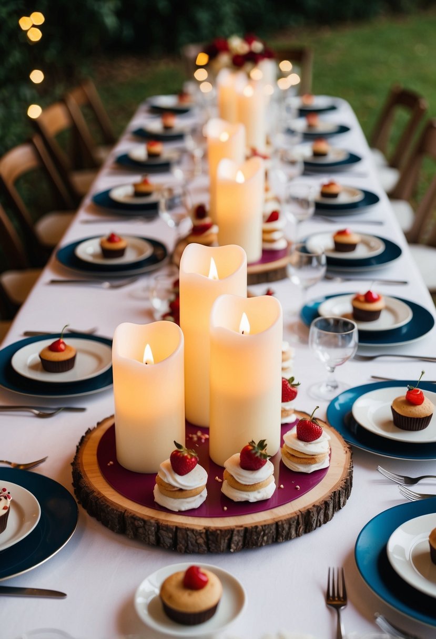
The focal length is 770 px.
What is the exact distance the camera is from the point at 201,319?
1.30 metres

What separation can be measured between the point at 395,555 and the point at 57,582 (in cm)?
48

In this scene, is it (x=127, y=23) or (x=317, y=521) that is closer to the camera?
(x=317, y=521)

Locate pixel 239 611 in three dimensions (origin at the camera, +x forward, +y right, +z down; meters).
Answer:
(0.99, 0.03, 0.38)

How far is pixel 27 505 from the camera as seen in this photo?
121cm

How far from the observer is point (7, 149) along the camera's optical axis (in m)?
4.61

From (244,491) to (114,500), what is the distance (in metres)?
0.20

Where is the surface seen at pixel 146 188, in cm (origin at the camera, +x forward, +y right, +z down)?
(281, -26, -48)

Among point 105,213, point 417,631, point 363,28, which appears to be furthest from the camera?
point 363,28

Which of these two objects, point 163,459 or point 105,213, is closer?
point 163,459

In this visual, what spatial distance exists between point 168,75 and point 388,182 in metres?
5.48

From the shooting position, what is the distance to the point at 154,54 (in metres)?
9.52

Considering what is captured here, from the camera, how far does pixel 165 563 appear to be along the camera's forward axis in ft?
3.71

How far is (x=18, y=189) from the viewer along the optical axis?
195 inches

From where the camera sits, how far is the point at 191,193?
2.97m

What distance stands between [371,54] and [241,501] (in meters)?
9.28

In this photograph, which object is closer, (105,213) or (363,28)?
(105,213)

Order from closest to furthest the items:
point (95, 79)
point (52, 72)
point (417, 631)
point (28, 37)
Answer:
point (417, 631)
point (28, 37)
point (52, 72)
point (95, 79)

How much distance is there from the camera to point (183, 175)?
2.93 meters

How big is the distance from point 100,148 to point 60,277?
2.65m

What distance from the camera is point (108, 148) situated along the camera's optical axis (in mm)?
4723

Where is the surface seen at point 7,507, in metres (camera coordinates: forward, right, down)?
(1.14, -0.31, 0.28)

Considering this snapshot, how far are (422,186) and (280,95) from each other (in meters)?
2.67
